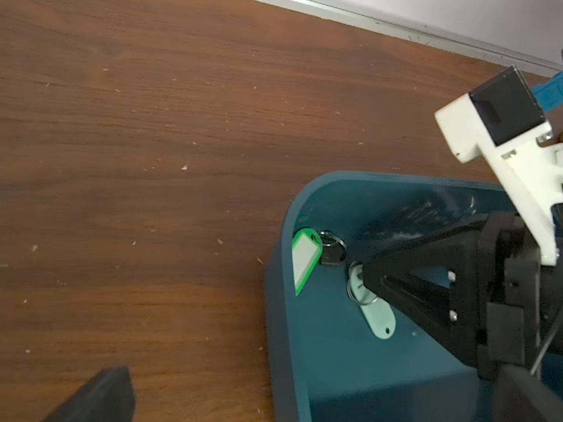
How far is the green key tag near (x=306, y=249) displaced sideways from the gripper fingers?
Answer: right 0.001 meters
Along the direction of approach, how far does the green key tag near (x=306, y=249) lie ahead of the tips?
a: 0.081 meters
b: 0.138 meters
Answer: b
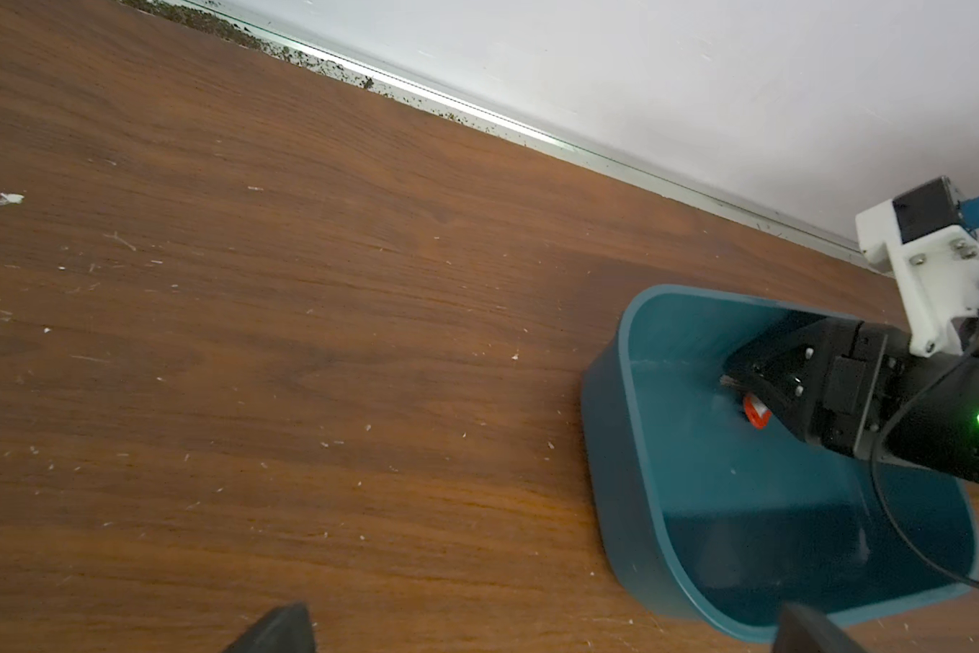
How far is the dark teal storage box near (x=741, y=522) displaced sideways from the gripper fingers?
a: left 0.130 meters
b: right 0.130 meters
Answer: b
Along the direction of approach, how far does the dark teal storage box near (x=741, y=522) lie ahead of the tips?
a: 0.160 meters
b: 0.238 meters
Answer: a
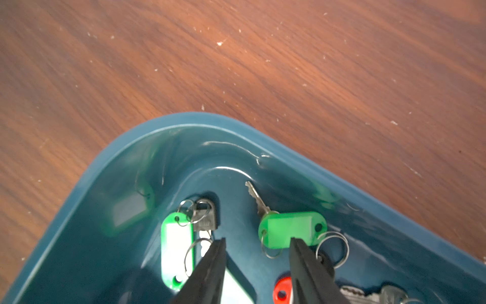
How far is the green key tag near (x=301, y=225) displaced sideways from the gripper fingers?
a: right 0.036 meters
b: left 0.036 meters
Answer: a
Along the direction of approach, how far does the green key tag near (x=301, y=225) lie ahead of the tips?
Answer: 0.024 meters
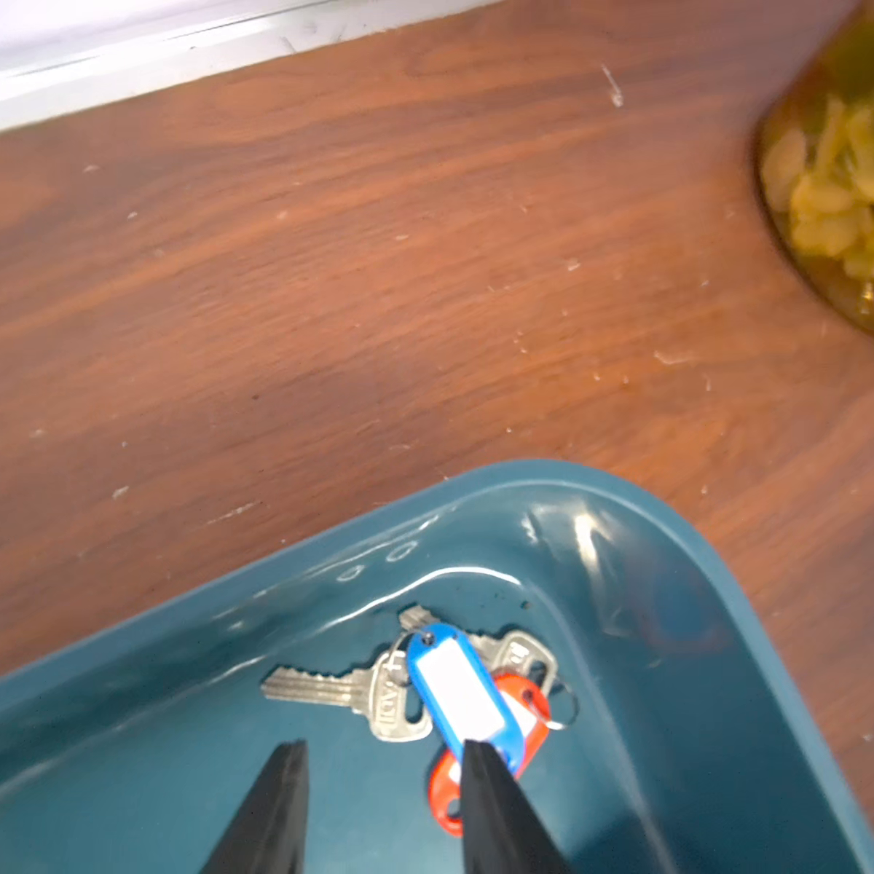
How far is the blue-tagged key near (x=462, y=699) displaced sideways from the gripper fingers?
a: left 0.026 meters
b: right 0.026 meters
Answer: b
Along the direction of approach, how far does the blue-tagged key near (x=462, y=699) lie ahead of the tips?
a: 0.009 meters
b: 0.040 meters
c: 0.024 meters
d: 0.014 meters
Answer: b
